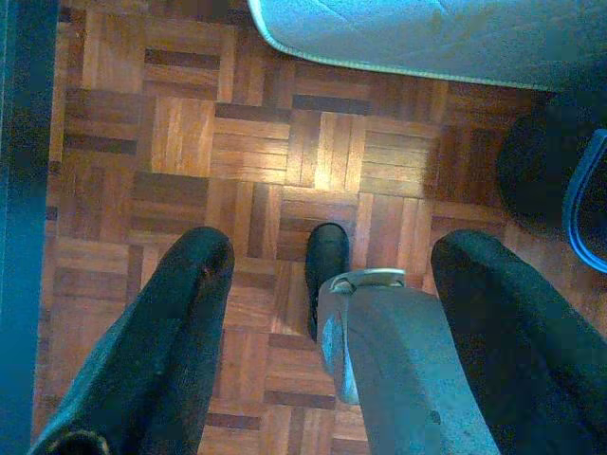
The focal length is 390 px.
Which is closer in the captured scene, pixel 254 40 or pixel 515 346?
pixel 515 346

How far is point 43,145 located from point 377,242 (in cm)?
57.2

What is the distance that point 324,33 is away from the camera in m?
0.50

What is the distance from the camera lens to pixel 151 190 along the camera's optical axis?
0.63 m

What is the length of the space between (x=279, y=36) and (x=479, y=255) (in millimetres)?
519

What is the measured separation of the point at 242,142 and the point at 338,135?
0.16 metres

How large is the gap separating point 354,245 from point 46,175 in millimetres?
524

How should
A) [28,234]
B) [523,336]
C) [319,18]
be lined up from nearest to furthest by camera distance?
[523,336]
[319,18]
[28,234]

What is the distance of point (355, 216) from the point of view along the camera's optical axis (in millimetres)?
641

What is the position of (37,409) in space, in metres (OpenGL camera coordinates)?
(-0.473, -0.321, -0.648)

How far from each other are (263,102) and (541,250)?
531mm

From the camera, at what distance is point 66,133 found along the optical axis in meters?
0.62

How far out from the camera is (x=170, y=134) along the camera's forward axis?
62.6 cm

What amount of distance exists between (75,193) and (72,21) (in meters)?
0.28

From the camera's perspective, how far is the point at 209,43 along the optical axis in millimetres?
616

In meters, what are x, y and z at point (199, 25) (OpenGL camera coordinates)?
(-0.180, 0.321, -0.613)

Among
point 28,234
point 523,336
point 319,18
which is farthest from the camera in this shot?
point 28,234

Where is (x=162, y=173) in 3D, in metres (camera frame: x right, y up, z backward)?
(-0.246, 0.083, -0.630)

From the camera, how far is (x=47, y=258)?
2.078ft

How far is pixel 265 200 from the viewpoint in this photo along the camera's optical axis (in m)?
0.64

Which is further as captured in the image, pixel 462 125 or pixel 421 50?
pixel 462 125

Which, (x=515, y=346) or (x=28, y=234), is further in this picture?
(x=28, y=234)

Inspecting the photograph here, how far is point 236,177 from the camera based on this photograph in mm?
633
